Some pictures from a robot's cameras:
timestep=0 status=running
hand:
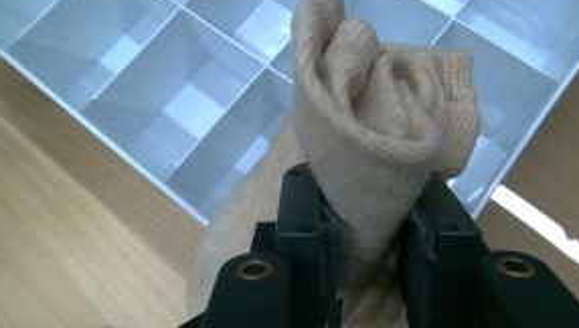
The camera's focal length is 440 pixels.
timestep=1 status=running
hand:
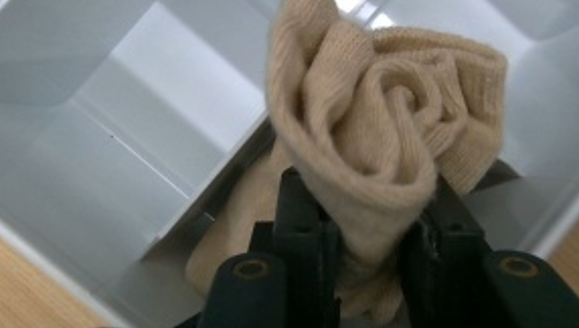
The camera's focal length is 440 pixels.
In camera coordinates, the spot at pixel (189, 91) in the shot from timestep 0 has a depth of 11.4 inches.
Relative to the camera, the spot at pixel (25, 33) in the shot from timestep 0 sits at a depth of 9.9 inches.
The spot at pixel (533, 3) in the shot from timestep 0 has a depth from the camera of 10.2 inches.
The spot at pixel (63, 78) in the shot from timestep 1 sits 5.7 inches from the camera.
